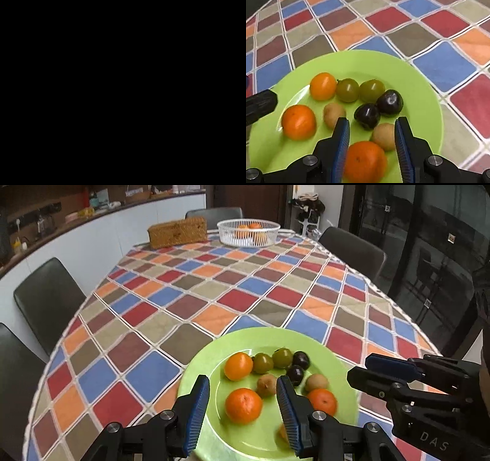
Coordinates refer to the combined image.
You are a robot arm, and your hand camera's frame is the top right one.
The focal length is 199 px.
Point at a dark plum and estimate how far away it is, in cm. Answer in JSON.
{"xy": [367, 116], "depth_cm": 18.9}
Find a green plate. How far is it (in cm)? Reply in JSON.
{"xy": [420, 85], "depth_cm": 21.5}
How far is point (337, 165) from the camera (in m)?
0.079
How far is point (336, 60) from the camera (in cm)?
26.9
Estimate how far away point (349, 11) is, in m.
0.404
